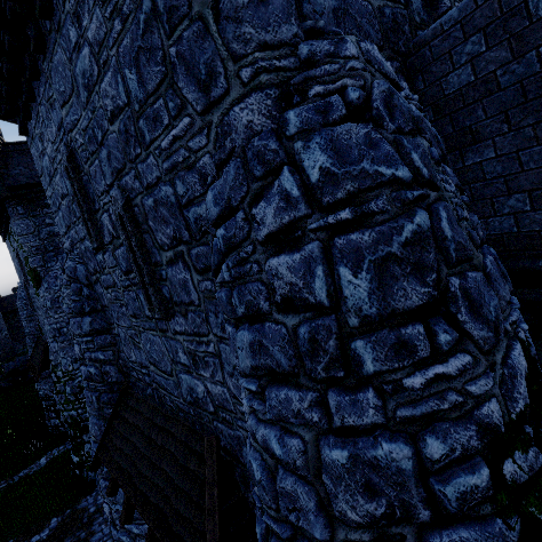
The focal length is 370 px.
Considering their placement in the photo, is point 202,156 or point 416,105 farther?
point 202,156

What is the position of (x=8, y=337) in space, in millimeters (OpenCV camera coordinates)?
(-40134, 9863, 60419)

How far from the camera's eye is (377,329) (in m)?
2.43

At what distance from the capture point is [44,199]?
19126 millimetres

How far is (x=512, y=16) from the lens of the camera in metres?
2.69

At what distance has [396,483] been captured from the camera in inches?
99.7

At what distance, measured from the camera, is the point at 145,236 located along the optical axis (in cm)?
539

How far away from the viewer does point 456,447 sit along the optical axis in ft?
7.99

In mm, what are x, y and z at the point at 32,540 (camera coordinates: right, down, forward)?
(-9206, 10354, 16063)

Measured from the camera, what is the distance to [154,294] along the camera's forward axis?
5.60m

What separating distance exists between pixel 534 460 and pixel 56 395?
21040 millimetres

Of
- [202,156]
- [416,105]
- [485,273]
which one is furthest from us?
[202,156]

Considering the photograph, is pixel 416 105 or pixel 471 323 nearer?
pixel 471 323

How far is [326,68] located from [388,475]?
2.98 meters

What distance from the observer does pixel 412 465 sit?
247 cm

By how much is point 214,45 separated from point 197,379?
4.40m

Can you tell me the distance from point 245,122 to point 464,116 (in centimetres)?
222

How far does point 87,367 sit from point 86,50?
730 cm

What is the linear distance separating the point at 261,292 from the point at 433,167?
64.4 inches

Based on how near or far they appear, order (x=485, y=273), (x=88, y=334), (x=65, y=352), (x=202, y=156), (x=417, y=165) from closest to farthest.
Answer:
(x=417, y=165), (x=485, y=273), (x=202, y=156), (x=88, y=334), (x=65, y=352)

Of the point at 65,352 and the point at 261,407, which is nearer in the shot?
the point at 261,407

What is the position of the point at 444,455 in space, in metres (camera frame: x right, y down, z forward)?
(1.13, 1.18, 2.43)

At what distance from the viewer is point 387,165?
240 cm
